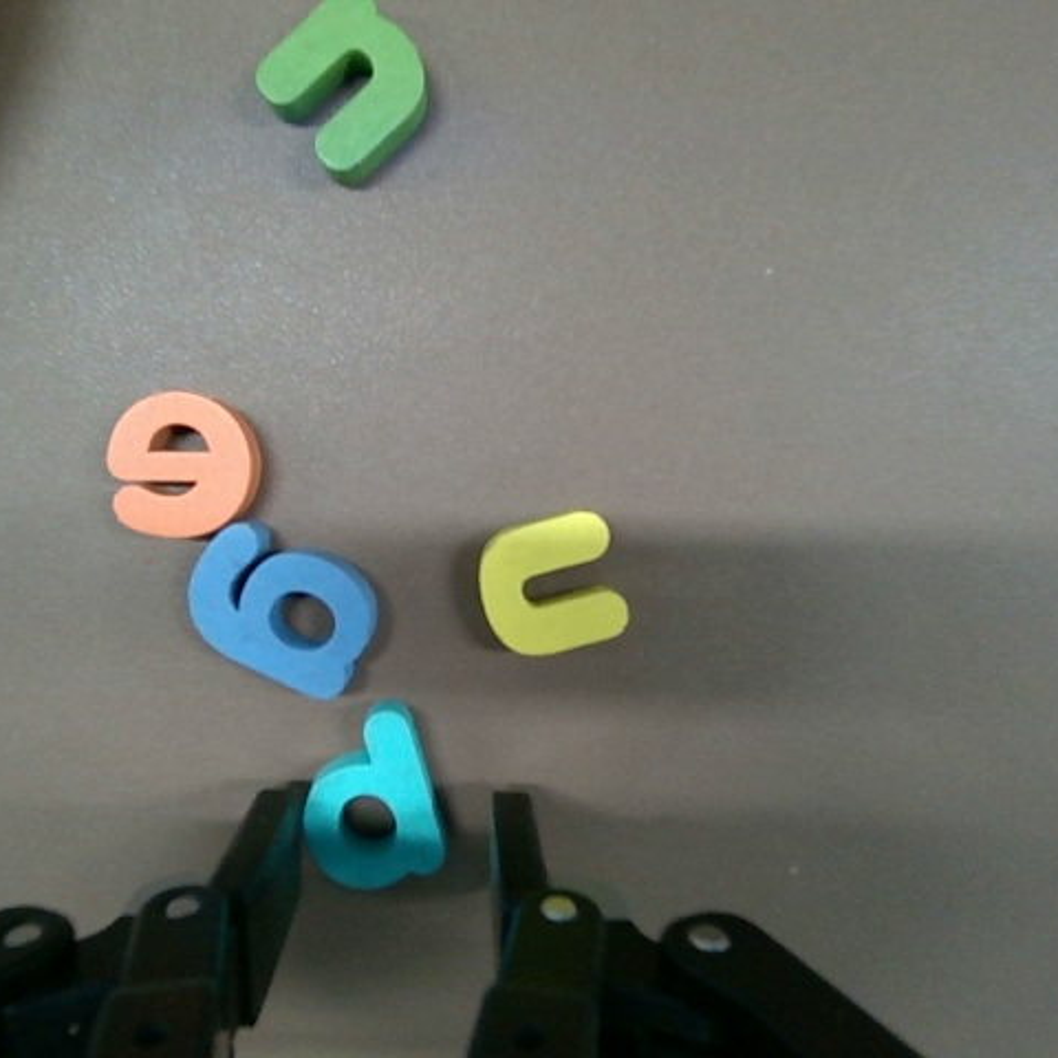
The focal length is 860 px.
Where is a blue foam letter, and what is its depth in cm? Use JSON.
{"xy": [285, 611], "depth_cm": 15.7}
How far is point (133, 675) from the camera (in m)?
0.16
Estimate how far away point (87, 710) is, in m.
0.16
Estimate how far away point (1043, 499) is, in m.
0.16
